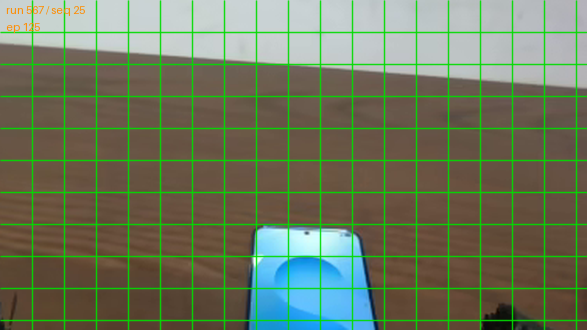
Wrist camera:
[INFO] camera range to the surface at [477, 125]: 21 inches
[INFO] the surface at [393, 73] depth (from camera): 24 inches
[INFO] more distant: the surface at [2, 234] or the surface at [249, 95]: the surface at [249, 95]
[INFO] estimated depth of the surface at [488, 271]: 14 inches
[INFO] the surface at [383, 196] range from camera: 16 inches
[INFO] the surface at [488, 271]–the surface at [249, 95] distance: 12 inches
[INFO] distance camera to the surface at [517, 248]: 15 inches
